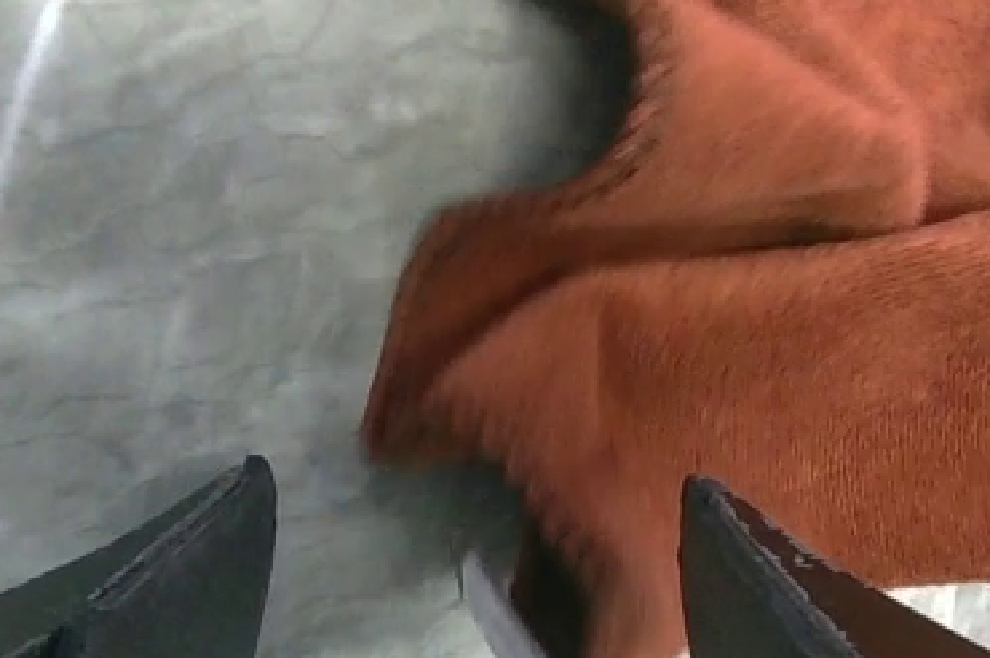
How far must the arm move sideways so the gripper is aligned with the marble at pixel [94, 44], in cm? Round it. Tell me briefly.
Maybe 5 centimetres to the left.
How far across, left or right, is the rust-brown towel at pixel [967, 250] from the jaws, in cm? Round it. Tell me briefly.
Approximately 8 centimetres to the right.
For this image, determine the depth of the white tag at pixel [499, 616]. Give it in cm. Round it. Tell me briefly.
The depth is 18 centimetres.
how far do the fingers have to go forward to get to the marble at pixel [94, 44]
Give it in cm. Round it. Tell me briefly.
3 centimetres ahead.
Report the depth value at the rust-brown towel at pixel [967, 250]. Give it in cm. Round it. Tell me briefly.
That's 17 centimetres.
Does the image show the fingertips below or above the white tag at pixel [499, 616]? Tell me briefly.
The fingertips appear above the white tag at pixel [499, 616] in the image.
